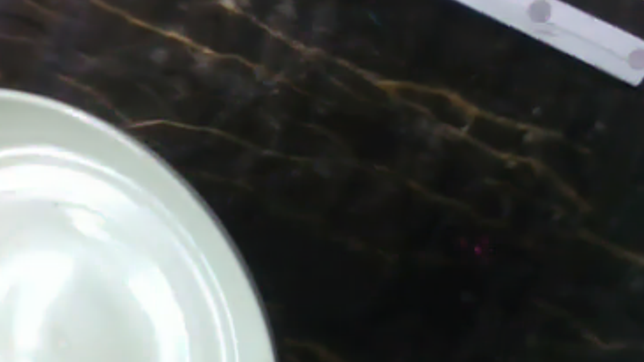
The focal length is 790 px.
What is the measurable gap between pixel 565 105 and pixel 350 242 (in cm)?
12.1

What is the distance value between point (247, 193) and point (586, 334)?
0.18 metres

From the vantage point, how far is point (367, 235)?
0.39 metres

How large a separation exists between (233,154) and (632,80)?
0.19 metres

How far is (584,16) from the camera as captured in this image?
36.1 cm

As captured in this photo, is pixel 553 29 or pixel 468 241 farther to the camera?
pixel 468 241

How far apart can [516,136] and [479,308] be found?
0.09 m

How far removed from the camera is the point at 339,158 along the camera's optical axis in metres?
0.39

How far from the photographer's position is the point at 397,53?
372mm

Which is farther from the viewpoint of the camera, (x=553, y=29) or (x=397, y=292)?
(x=397, y=292)

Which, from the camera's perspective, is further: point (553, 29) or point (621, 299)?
point (621, 299)

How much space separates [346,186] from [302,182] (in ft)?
0.07

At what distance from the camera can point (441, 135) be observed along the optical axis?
0.38 meters

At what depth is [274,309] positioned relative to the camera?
405 millimetres

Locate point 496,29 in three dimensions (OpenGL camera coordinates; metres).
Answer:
(0.080, 0.070, -0.368)

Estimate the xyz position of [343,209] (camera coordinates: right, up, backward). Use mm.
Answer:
(10, -14, -391)

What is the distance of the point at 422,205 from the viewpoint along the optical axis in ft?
1.28

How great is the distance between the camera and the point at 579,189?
38.6 cm

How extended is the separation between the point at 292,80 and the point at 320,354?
141 mm

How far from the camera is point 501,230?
0.39 m

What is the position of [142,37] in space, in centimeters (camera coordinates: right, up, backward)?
(-8.5, 6.8, -37.3)
